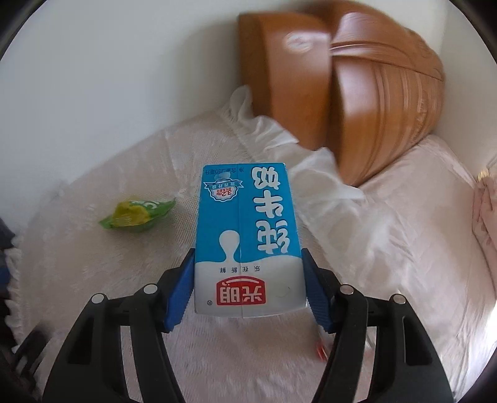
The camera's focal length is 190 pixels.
To grasp the blue-and-white milk carton, the gripper must open about 0.06 m.
In camera coordinates, the blue-and-white milk carton has a depth of 0.10 m.
